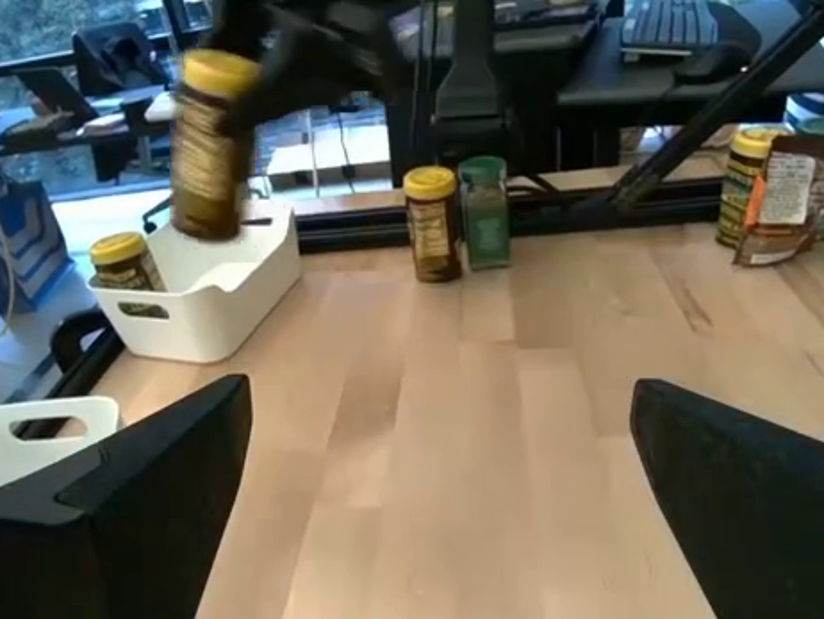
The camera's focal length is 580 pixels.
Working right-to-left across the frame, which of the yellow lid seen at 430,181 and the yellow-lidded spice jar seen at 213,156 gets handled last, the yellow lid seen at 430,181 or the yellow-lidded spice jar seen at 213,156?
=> the yellow-lidded spice jar
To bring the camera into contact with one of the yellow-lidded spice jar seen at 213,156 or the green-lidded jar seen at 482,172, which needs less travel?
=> the yellow-lidded spice jar
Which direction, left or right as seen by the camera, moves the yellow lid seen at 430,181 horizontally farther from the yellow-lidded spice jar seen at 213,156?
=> right
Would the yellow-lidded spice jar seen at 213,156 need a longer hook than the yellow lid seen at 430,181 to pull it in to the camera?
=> no
